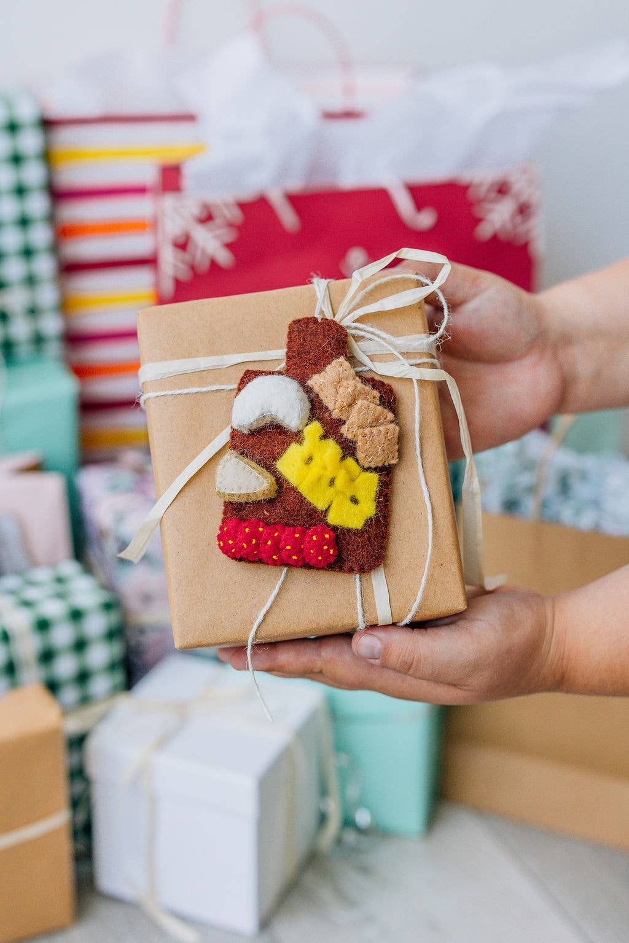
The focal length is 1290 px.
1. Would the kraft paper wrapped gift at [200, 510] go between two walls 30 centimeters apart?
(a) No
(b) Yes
b
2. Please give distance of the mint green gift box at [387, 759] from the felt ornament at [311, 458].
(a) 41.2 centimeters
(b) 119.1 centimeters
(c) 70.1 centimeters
a
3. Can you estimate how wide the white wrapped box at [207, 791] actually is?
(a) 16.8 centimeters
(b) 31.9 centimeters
a
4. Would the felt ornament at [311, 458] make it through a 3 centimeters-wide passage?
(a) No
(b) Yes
a
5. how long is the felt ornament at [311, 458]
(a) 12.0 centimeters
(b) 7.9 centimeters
a
